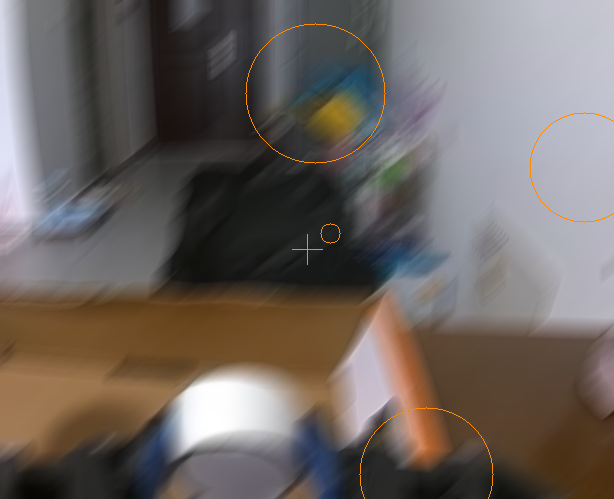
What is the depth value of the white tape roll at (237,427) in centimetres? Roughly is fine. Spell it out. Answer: Eleven centimetres
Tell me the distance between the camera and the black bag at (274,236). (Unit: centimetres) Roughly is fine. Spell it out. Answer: One hundred thirty-eight centimetres
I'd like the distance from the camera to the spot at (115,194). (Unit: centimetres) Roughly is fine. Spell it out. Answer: Three hundred four centimetres
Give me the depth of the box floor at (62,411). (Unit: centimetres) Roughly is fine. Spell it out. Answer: Twenty-eight centimetres
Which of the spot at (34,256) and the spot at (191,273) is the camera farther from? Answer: The spot at (34,256)
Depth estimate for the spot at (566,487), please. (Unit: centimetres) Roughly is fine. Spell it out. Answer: Twenty-five centimetres
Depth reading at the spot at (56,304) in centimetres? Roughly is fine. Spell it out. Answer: Thirty-one centimetres
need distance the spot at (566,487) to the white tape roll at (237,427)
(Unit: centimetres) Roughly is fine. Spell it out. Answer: Twenty-six centimetres
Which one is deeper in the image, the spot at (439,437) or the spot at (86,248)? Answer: The spot at (86,248)
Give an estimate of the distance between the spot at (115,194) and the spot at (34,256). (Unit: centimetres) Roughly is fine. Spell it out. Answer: Ninety centimetres
